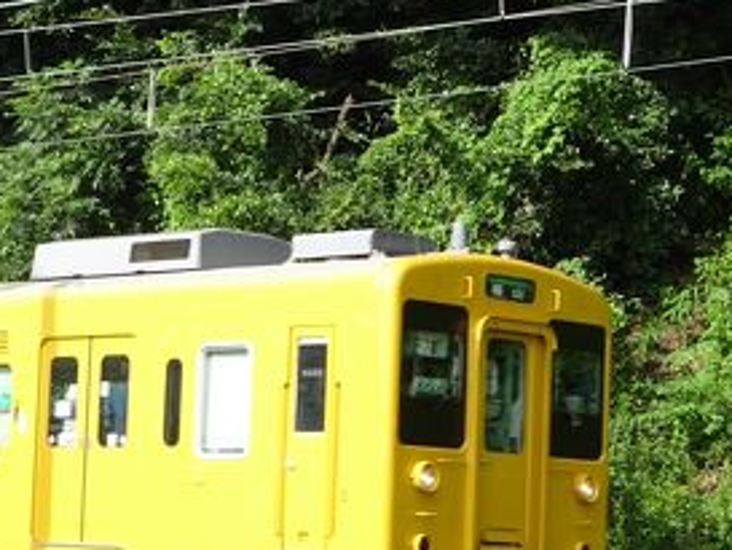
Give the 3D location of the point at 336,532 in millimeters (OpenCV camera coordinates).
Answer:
(-183, 1583, 13399)

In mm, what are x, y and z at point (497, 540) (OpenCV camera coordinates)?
(831, 1689, 13962)

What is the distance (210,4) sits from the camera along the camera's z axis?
78.4 feet

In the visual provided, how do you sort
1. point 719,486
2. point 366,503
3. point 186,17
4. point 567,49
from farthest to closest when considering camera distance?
point 186,17 → point 567,49 → point 719,486 → point 366,503

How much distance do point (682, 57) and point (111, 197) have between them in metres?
6.36

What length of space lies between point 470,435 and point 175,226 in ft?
25.2

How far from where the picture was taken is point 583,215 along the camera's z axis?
19.7m

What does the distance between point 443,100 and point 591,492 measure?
744 cm

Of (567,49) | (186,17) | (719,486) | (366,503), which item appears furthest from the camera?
(186,17)

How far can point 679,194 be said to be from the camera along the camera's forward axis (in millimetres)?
19553

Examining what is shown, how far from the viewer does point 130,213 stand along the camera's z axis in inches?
915

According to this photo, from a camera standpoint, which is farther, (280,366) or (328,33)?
(328,33)

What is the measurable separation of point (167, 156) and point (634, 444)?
6.11 metres

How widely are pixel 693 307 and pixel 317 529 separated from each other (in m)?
6.57

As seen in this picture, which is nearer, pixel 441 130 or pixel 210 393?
pixel 210 393

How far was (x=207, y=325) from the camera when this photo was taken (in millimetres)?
14156

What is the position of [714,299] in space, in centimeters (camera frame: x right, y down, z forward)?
(289, 20, 1843)

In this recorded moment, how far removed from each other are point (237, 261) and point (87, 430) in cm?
156

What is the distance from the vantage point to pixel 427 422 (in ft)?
44.5

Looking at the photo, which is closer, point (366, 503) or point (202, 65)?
point (366, 503)

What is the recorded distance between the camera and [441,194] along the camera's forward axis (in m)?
20.1

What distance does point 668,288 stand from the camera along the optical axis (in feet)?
64.2

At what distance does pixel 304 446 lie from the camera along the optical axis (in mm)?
13611
